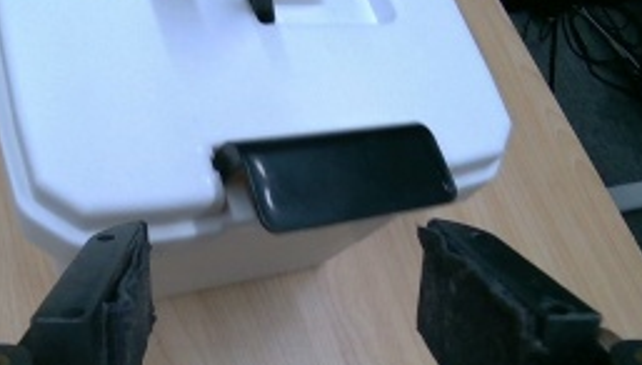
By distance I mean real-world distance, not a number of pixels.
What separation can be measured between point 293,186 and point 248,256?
108mm

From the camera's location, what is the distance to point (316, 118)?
183mm

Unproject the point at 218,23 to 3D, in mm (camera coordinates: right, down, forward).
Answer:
(-35, -54, 186)

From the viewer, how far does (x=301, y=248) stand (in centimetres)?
26.7

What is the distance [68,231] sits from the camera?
0.456ft

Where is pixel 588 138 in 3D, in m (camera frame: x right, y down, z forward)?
(0.689, -0.110, 1.549)

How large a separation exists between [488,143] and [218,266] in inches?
5.00

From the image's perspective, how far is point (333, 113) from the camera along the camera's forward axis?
18.7 cm

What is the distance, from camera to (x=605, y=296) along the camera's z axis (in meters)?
0.411

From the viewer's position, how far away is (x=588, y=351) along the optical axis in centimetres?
7.2

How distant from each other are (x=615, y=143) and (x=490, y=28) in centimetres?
126.2

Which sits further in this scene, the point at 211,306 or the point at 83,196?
the point at 211,306

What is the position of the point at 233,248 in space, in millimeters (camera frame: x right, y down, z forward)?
(-38, 29, 232)

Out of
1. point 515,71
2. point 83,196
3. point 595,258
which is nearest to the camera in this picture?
point 83,196

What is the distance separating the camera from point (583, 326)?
2.79 inches

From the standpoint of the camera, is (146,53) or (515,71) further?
(515,71)

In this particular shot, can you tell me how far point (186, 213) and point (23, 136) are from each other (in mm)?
49

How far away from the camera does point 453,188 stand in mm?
174

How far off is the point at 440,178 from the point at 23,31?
0.132 meters

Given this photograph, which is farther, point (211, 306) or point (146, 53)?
point (211, 306)

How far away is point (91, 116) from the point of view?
14.8 cm

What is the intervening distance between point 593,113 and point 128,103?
165.1cm

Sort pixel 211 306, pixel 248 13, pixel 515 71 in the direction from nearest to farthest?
pixel 248 13 < pixel 211 306 < pixel 515 71
